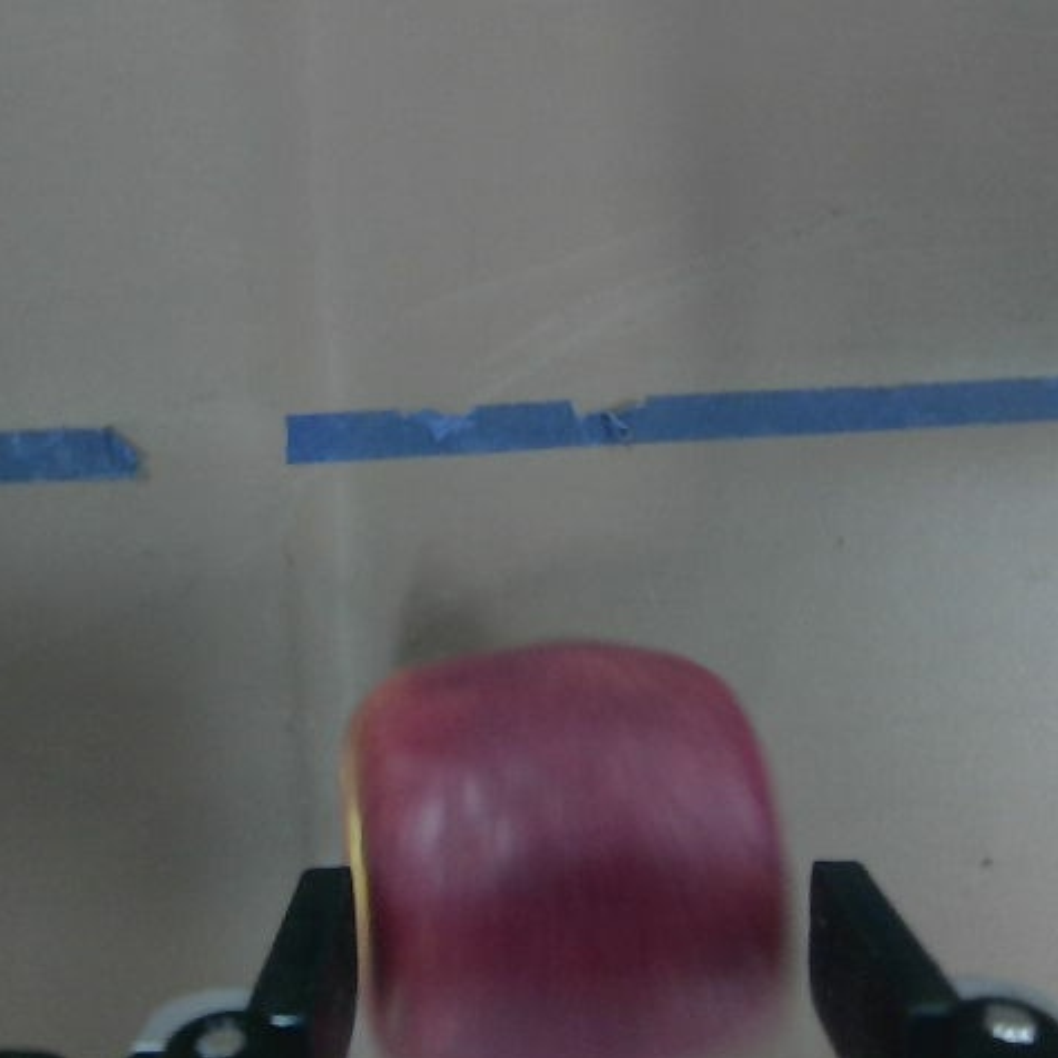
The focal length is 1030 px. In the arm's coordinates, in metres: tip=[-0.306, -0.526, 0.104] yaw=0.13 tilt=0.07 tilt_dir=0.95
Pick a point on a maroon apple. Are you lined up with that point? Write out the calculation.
Maroon apple: pixel (565, 847)
Where the gripper would land: (568, 870)
Gap right in the picture ≈ 0.000 m
Gap up in the picture ≈ 0.004 m
Picture right, in the arm's axes = (cos(yaw), sin(yaw)) = (cos(0.13), sin(0.13)) = (0.992, 0.130)
Picture up, in the arm's axes = (-sin(yaw), cos(yaw)) = (-0.130, 0.992)
Move = gap right × picture right + gap up × picture up = 0.000 × (0.992, 0.130) + 0.004 × (-0.130, 0.992) = (-0.001, 0.004) m
New position = tip + move = (-0.306, -0.526) + (-0.001, 0.004) = (-0.307, -0.522) m
Distance to move = √((-0.001)² + 0.004²) = 0.004 m
Lined up (within 0.02 m)? 0.004 < 0.02, so yes
